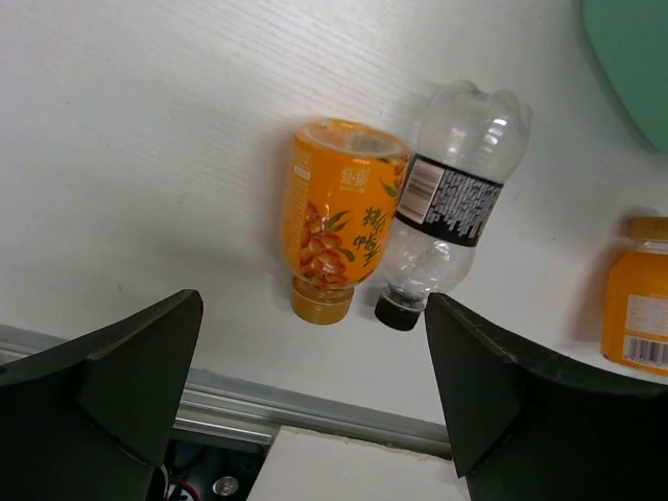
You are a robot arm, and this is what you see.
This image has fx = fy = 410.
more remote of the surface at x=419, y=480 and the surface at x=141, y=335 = surface at x=419, y=480
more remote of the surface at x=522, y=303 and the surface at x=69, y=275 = surface at x=522, y=303
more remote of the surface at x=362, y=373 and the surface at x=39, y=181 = surface at x=362, y=373
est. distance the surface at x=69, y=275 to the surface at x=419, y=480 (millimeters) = 332
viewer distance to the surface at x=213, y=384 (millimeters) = 297
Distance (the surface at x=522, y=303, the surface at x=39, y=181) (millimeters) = 347
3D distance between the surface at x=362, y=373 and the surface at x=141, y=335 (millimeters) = 241
